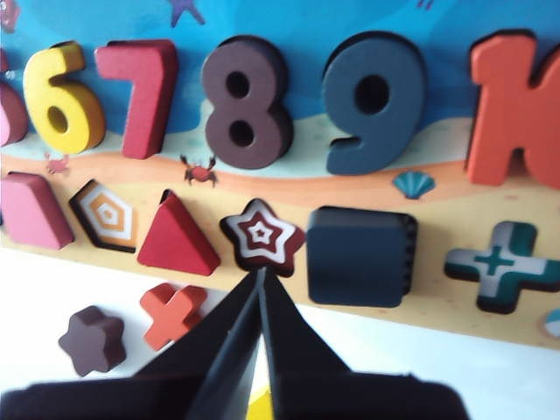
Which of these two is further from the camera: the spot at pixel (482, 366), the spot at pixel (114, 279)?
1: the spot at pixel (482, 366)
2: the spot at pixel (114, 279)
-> 2: the spot at pixel (114, 279)
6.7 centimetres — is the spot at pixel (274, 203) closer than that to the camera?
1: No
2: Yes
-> 1: No
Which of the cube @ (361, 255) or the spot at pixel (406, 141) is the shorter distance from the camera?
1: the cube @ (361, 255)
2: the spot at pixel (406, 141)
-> 2: the spot at pixel (406, 141)
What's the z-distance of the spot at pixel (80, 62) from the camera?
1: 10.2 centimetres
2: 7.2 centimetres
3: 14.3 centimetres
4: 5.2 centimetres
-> 3: 14.3 centimetres
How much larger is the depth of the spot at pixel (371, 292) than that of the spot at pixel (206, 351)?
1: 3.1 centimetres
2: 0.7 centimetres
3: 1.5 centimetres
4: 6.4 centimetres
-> 4: 6.4 centimetres
